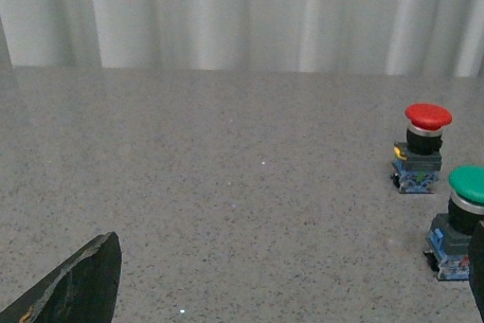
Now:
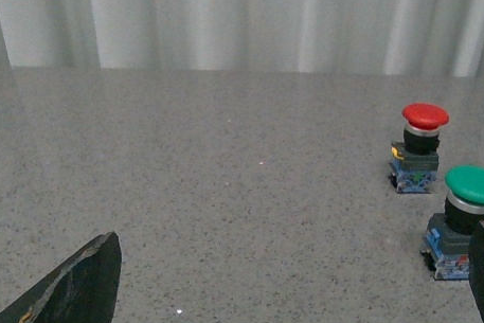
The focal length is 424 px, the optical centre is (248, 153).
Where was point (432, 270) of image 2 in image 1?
[435, 270]
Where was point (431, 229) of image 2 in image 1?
[434, 229]
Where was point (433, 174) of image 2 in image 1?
[436, 174]
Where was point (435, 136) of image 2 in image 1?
[438, 136]
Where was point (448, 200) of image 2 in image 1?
[451, 200]
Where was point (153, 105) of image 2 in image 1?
[154, 104]
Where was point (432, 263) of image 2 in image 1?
[435, 263]
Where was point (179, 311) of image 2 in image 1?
[182, 311]
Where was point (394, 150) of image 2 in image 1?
[397, 151]
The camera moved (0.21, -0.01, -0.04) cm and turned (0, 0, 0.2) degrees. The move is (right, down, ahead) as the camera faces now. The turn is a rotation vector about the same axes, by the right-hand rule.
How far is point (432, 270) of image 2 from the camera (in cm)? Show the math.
In image 1: (435, 270)
Lens distortion: small
With the camera's turn undone = (435, 270) rotated by (0, 0, -0.2) degrees = (435, 269)
Parallax in x = 435 - 432 = 3 px, too small to triangulate
Estimated depth ≈ 30.2 cm
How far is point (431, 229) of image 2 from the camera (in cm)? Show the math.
In image 1: (434, 229)
Lens distortion: small
With the camera's turn undone = (434, 229) rotated by (0, 0, -0.2) degrees = (434, 228)
Parallax in x = 434 - 431 = 3 px, too small to triangulate
Estimated depth ≈ 29.8 cm
